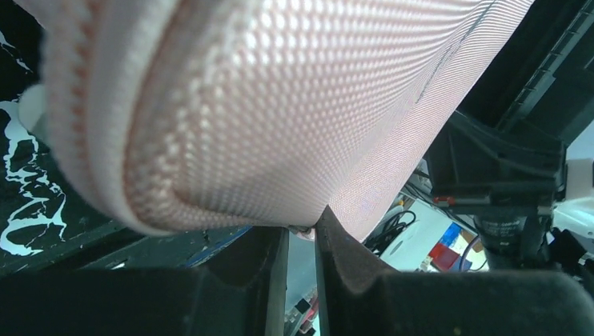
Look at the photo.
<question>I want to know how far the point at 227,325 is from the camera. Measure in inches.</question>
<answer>1.9 inches</answer>
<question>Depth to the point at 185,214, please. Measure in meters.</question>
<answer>0.079 meters</answer>
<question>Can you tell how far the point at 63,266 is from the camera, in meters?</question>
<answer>0.197 meters</answer>
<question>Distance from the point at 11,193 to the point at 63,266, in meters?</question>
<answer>0.067 meters</answer>
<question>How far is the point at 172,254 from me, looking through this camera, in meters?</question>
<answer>0.275 meters</answer>
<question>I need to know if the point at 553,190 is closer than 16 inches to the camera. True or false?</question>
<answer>true</answer>
